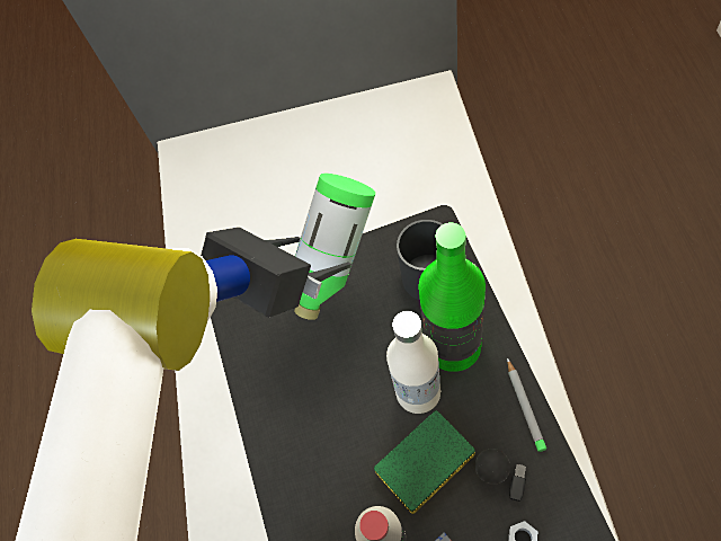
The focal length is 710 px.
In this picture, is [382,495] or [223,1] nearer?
[382,495]

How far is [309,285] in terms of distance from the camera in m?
0.734

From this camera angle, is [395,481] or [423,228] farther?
[423,228]

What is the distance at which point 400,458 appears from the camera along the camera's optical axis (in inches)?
34.94

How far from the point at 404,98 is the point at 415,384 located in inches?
21.74

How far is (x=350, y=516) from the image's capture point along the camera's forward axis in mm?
887

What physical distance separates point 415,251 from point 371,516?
1.314 ft

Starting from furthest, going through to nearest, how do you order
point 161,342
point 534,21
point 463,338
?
point 534,21 → point 463,338 → point 161,342

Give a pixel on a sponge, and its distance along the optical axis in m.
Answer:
(425, 461), 0.882 m

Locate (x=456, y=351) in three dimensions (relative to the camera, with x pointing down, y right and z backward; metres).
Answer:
(0.101, 0.121, -0.888)

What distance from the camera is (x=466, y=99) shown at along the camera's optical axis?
2.001 meters

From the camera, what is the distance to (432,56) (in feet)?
3.829

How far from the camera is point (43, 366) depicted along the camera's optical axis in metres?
1.779

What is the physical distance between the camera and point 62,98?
7.224ft

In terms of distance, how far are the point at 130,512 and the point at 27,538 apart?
0.201 feet

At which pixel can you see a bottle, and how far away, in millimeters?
(414, 365), 798 millimeters

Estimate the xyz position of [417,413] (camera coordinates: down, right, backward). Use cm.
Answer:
(18.8, 7.5, -93.5)

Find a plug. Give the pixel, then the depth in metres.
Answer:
[517, 484], 0.868 metres

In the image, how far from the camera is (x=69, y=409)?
0.484 meters

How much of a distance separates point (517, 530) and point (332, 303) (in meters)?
0.391
